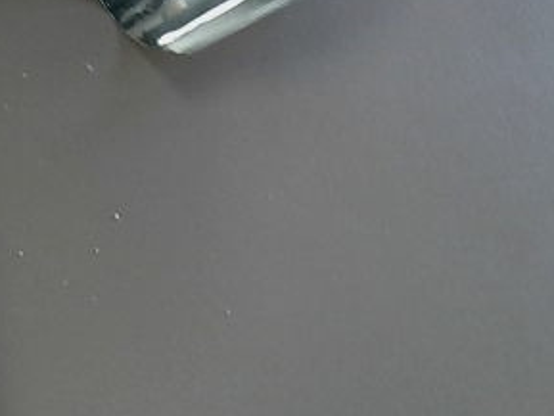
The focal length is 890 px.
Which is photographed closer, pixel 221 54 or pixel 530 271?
pixel 221 54

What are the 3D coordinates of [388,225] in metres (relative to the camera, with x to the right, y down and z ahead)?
(0.047, 0.007, 0.389)

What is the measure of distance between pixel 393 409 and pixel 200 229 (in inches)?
4.47

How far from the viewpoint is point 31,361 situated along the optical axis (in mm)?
364

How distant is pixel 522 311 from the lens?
1.315 ft

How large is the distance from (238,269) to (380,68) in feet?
0.35

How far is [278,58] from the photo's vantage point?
378mm

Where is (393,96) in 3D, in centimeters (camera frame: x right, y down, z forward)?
(5.0, -4.8, 38.7)

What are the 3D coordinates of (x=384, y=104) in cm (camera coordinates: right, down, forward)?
(4.5, -4.5, 38.7)

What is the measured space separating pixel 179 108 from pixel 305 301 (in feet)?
0.32

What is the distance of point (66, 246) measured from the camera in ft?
1.20

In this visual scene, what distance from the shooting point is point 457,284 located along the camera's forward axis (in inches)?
15.57

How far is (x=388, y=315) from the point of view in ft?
1.28

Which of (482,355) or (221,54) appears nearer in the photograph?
(221,54)

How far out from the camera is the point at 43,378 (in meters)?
0.36

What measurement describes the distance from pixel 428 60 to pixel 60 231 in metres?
0.17

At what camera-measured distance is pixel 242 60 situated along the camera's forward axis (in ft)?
1.23

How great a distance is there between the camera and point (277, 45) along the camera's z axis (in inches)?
14.86

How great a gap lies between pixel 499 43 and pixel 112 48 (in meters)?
0.17

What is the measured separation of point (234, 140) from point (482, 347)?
139 mm
